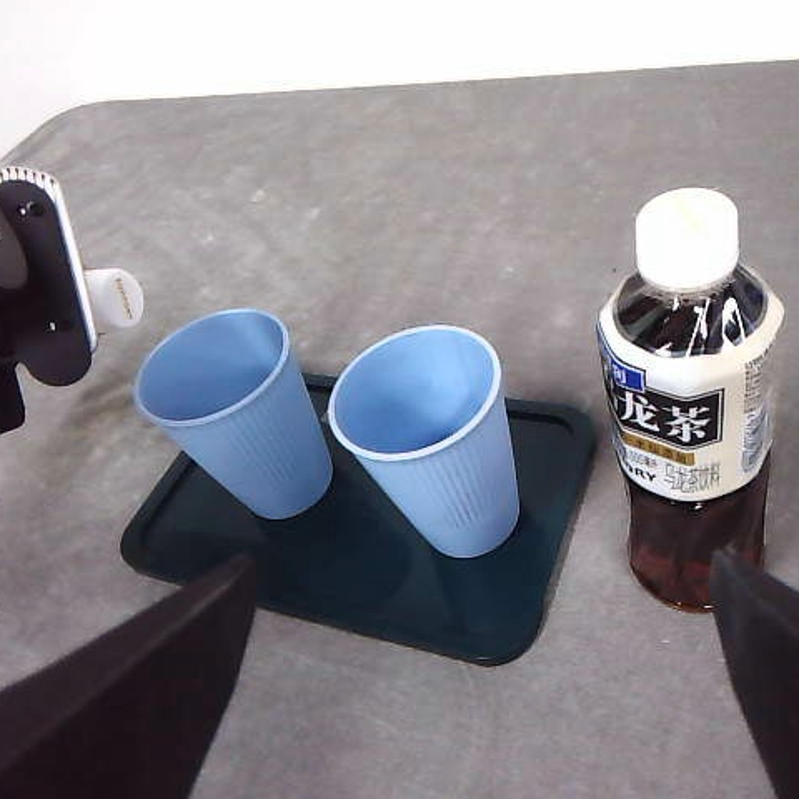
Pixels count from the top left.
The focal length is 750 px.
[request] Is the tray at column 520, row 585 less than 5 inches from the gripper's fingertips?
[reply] No
